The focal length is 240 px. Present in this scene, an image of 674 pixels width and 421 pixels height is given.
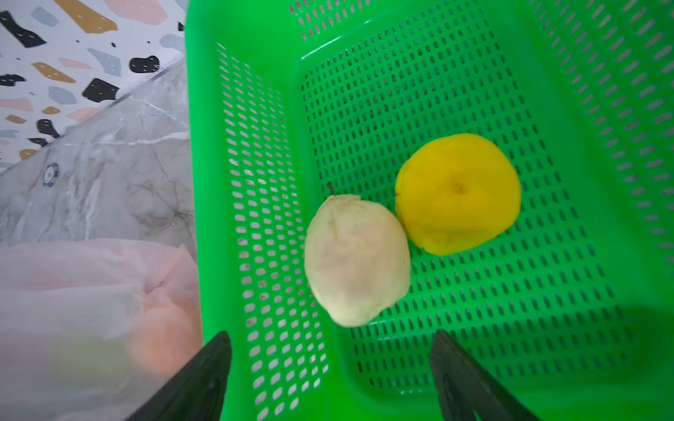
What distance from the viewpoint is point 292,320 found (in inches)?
6.29

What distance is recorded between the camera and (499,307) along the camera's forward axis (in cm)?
15.8

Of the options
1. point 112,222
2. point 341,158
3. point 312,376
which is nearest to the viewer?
point 312,376

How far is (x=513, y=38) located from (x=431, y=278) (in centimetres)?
17.9

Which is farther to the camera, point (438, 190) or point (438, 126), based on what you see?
point (438, 126)

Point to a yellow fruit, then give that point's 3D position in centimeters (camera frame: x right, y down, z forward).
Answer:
(457,193), at (6.7, -0.7, 12.6)

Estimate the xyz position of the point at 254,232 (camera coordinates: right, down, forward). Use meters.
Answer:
(-0.051, 0.015, 0.154)

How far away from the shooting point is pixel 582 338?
14.1 centimetres

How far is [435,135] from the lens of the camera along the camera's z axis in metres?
0.187

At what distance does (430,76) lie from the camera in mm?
199

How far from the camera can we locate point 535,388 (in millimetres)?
145

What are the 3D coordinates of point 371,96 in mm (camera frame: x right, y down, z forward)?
(36, -94, 212)

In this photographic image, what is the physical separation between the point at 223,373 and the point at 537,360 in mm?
181

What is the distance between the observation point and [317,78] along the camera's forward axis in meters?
0.235

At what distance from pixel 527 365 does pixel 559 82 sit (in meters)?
0.173

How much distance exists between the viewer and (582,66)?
0.145 meters

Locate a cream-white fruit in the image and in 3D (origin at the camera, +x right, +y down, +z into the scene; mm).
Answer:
[358, 260], at (15, 28, 135)

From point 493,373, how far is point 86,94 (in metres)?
0.621

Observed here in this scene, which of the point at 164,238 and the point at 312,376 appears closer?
the point at 312,376
